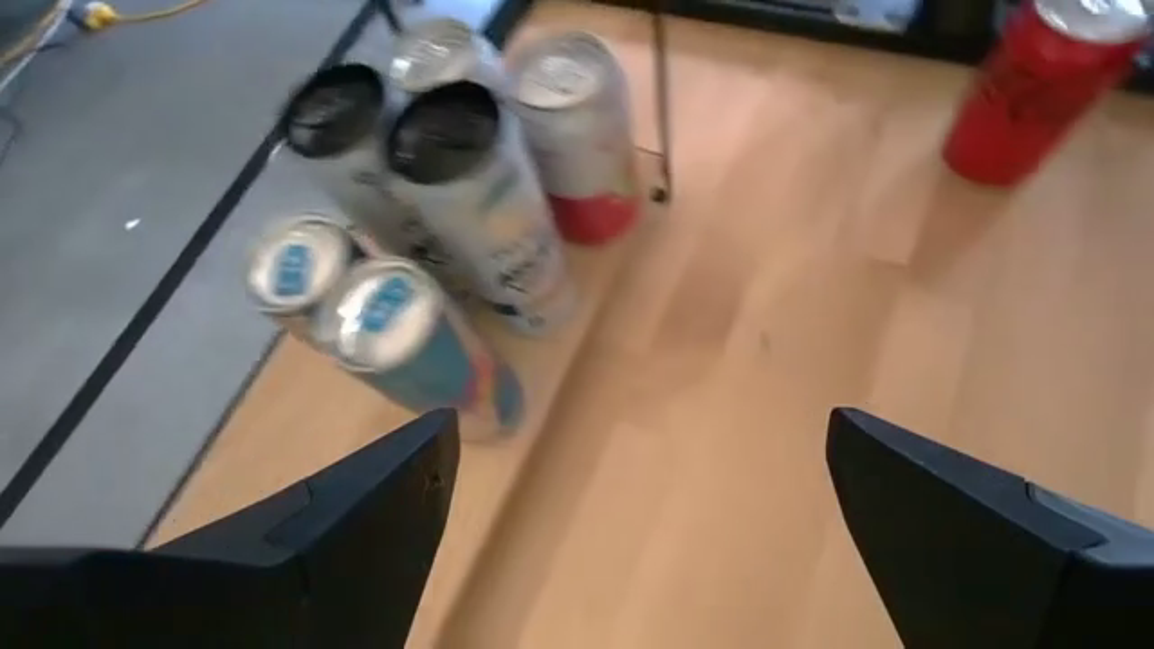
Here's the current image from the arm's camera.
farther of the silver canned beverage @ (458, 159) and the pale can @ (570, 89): The pale can
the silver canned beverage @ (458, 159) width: 5.2cm
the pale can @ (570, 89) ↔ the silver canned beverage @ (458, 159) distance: 8.3cm
